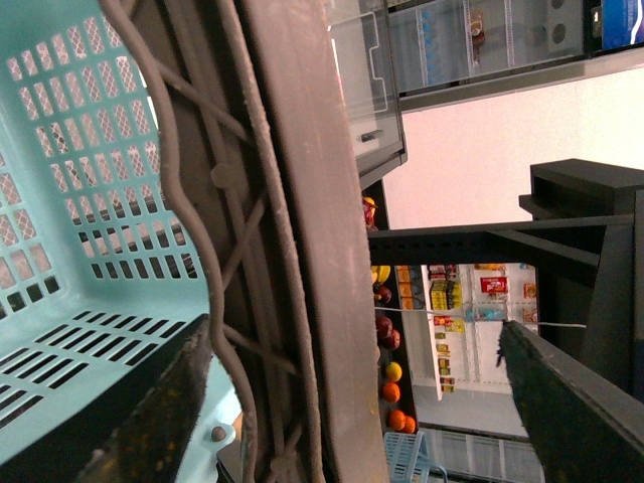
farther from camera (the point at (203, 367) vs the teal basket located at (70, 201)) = The teal basket located at (70, 201).
